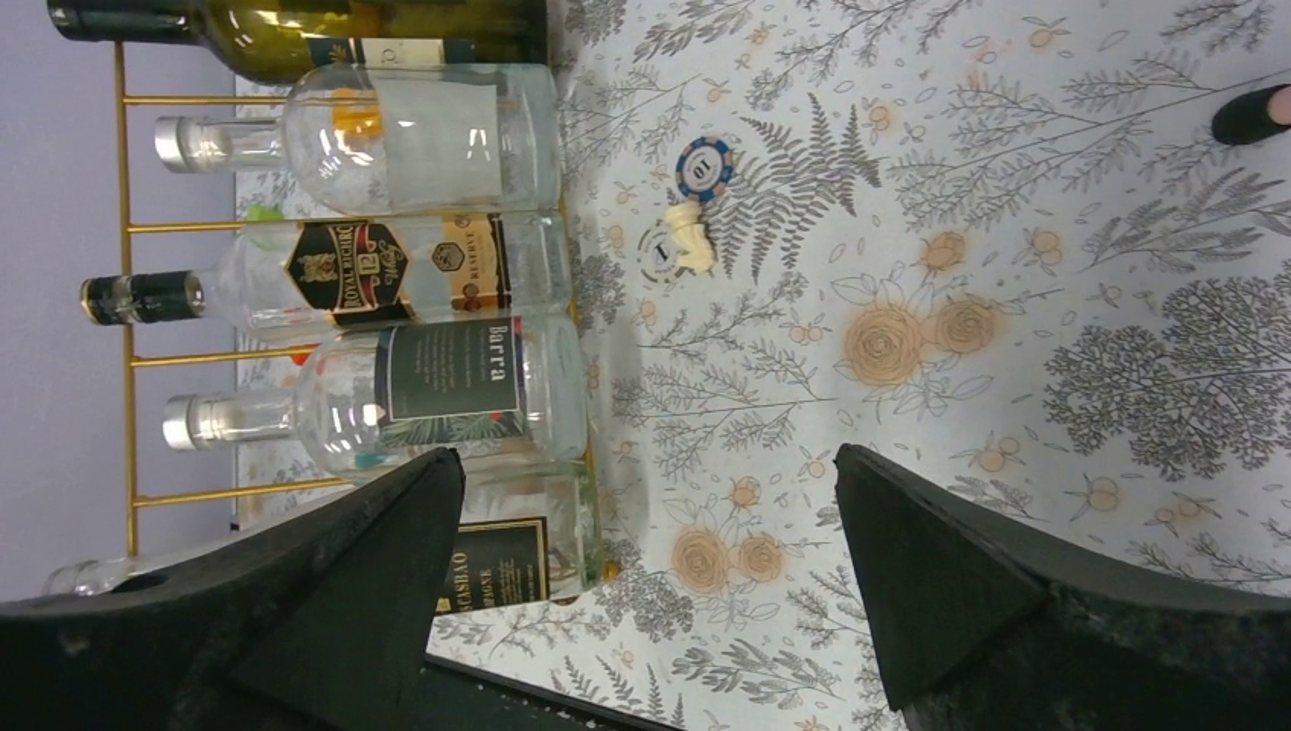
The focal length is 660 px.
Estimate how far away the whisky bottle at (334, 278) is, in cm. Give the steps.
Real size ≈ 28.0 cm
Endpoints: (82, 288), (567, 270)
Size in the image = √((567 − 82)² + (288 − 270)²) = 485 px
Distance = focal length × real size / size in the image = 660 × 28.0 / 485 = 38.1 cm
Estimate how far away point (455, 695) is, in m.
0.53
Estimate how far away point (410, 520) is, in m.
0.12
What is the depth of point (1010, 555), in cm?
8.0
